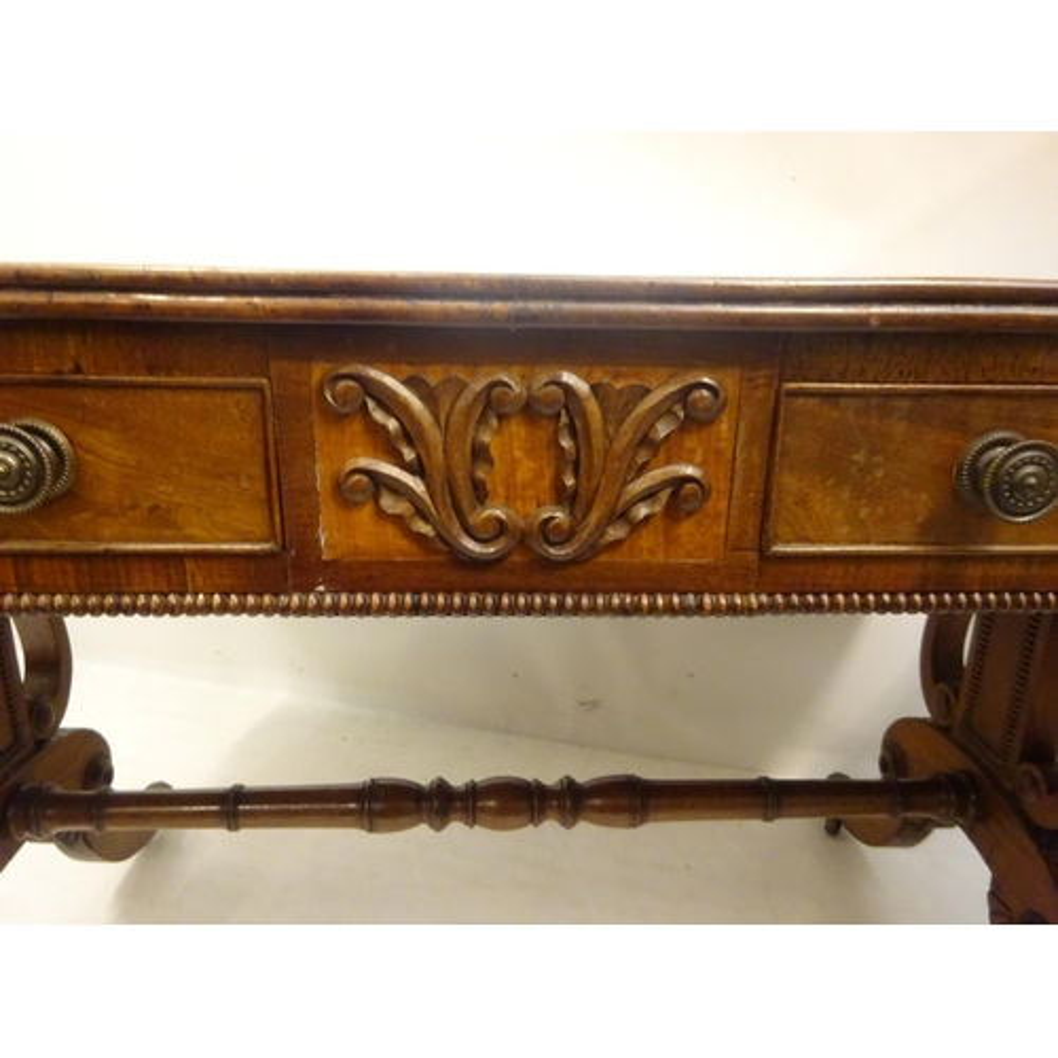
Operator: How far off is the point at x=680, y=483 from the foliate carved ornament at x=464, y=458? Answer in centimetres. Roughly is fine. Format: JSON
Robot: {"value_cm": 13}
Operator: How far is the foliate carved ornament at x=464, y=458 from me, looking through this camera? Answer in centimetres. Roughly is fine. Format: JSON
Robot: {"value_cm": 57}
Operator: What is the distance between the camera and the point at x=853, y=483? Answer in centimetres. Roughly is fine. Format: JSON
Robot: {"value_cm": 59}
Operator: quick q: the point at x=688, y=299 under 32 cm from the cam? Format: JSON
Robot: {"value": false}
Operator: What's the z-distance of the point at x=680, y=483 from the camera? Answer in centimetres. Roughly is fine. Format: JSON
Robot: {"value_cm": 59}
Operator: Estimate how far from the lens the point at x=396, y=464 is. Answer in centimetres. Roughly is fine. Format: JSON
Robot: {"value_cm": 58}
